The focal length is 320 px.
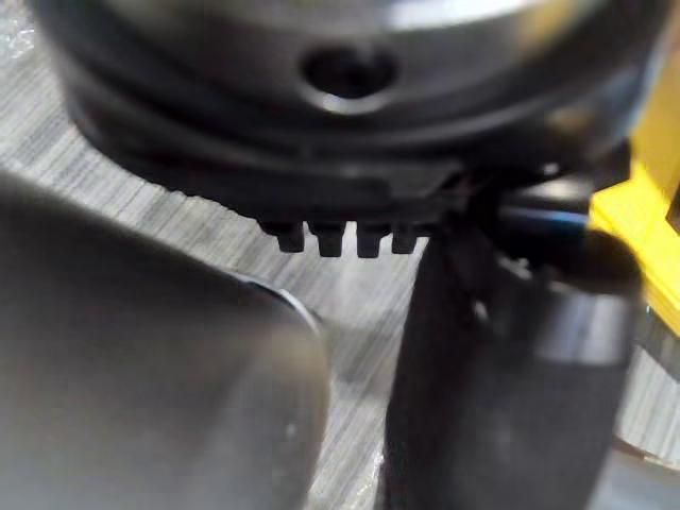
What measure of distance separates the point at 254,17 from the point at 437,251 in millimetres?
46

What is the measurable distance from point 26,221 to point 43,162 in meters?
0.723

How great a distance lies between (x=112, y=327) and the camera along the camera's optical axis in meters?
0.063

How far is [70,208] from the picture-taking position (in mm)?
51

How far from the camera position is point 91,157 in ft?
1.872

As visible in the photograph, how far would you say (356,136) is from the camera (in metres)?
0.046

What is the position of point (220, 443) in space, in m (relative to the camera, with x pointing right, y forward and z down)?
(-0.033, 0.078, 0.042)

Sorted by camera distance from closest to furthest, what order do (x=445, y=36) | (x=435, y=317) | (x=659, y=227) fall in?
1. (x=445, y=36)
2. (x=435, y=317)
3. (x=659, y=227)

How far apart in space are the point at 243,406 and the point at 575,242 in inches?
3.38

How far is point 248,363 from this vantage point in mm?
90

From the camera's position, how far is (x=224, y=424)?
8.0 cm

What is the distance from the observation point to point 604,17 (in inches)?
1.43

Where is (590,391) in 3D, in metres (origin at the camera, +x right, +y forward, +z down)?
(0.035, 0.047, 0.018)

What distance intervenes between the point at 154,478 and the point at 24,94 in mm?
809

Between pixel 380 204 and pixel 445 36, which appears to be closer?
pixel 445 36

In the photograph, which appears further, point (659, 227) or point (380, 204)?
point (659, 227)

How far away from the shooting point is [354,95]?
0.043 meters

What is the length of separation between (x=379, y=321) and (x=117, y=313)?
594 mm

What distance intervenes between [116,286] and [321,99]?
0.049 m

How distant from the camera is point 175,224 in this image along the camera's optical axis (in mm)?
586

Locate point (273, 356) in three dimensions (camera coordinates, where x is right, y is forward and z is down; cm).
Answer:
(-2.6, 10.1, 2.7)

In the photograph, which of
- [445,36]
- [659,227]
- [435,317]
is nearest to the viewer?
[445,36]
